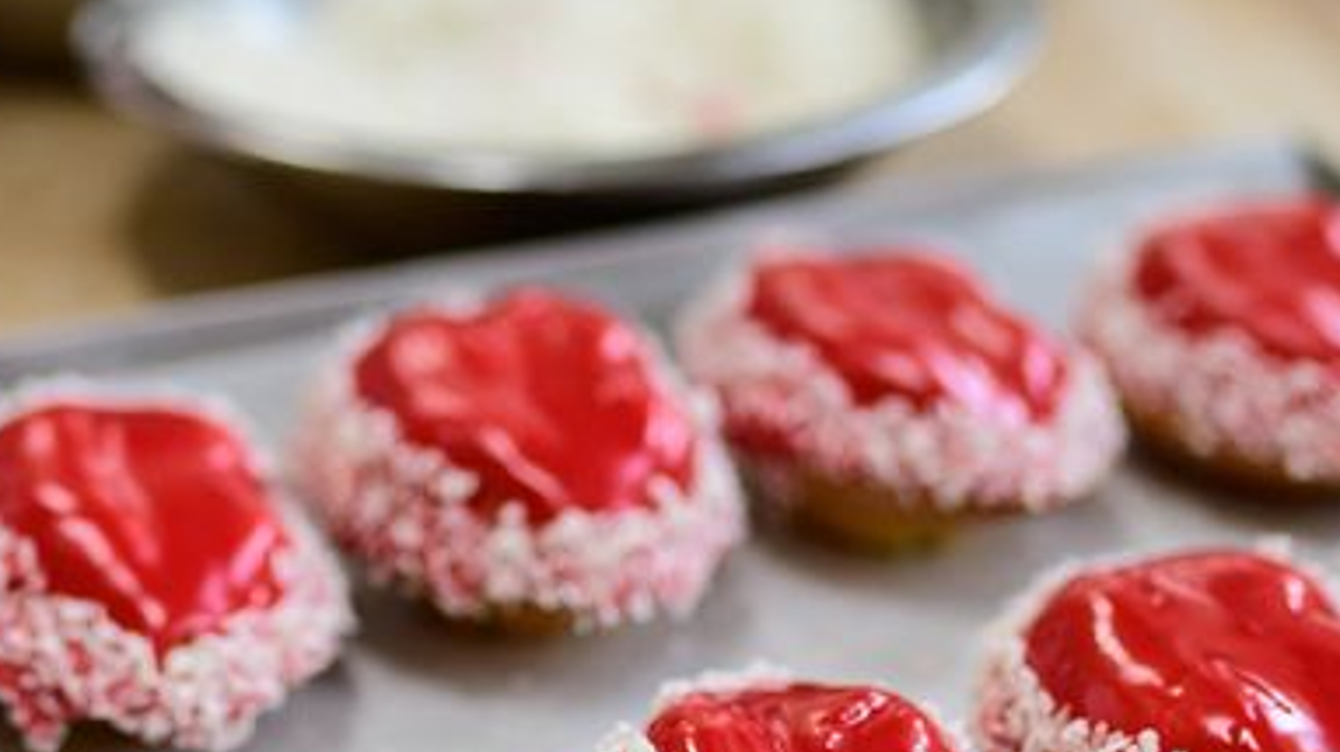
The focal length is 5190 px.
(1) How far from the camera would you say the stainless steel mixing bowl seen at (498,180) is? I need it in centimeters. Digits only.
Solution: 94.5
